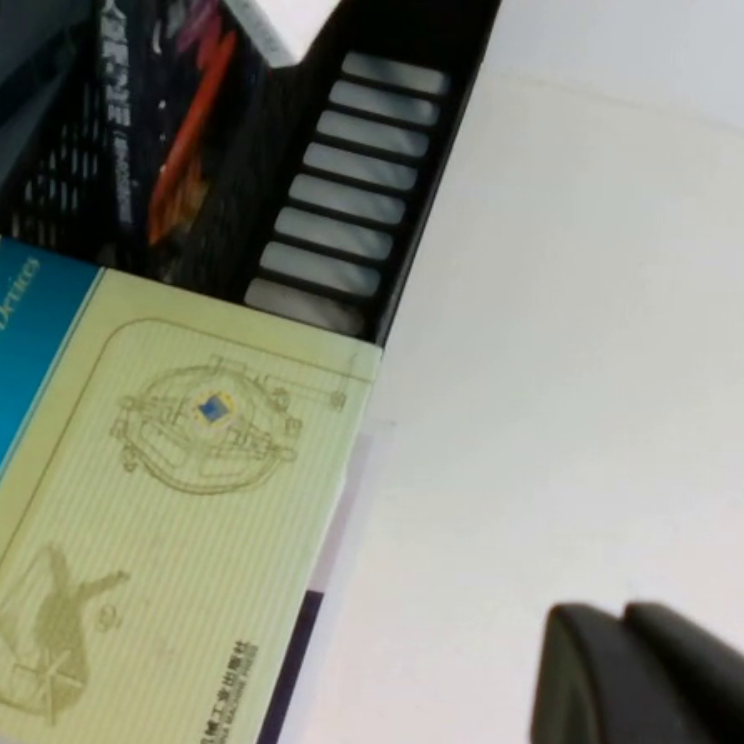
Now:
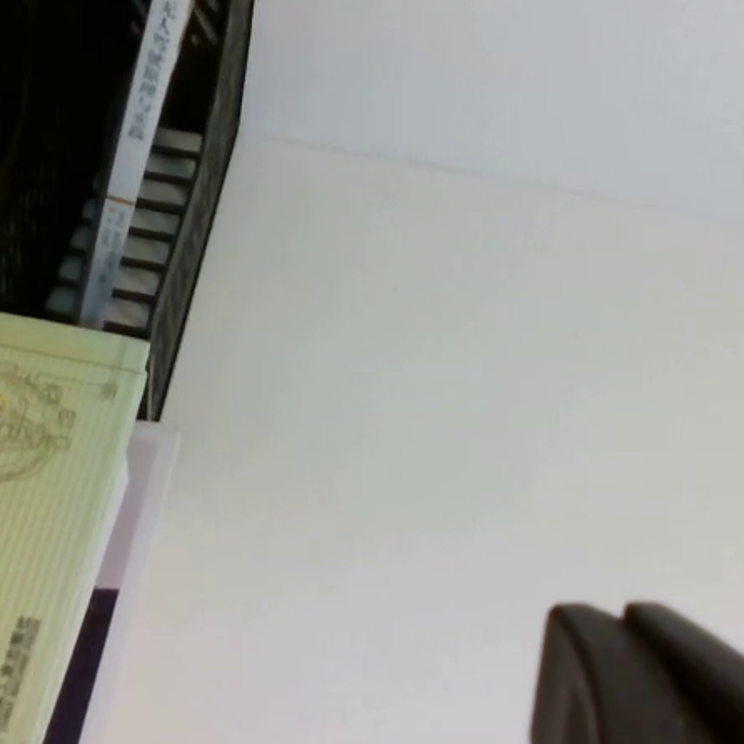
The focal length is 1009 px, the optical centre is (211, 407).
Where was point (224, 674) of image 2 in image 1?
[422, 677]
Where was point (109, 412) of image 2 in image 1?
[336, 425]
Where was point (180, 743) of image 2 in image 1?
[374, 741]
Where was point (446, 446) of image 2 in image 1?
[684, 454]
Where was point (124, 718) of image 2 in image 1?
[319, 708]
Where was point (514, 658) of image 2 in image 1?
hidden
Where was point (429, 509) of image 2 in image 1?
[657, 525]
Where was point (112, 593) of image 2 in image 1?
[317, 595]
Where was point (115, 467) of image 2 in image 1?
[341, 488]
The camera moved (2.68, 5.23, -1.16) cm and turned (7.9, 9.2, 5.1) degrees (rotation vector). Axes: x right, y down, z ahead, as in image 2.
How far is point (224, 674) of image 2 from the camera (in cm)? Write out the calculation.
In image 1: (422, 677)
Lens distortion: small
Without the rotation = (422, 677) rotated by (-7.9, -9.2, -5.1) degrees = (293, 811)
Parallax in y = 811 − 674 = 137 px
Pixels from centre = 811 − 407 = 404 px
Depth = (focal length × move down − pixels from centre × move ahead) ÷ parallax = (1009 × 5.23 − 404 × (-1.16)) ÷ 137 = (5277.07 − (-468.64)) ÷ 137 = 5745.71 ÷ 137 = 41.9 cm
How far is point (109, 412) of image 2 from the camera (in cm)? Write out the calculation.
In image 1: (336, 425)
Lens distortion: small
Without the rotation = (336, 425) rotated by (-7.9, -9.2, -5.1) degrees = (181, 561)
Parallax in y = 561 − 412 = 149 px
Pixels from centre = 561 − 407 = 154 px
Depth = (focal length × move down − pixels from centre × move ahead) ÷ parallax = (1009 × 5.23 − 154 × (-1.16)) ÷ 149 = (5277.07 − (-178.64)) ÷ 149 = 5455.71 ÷ 149 = 36.6 cm
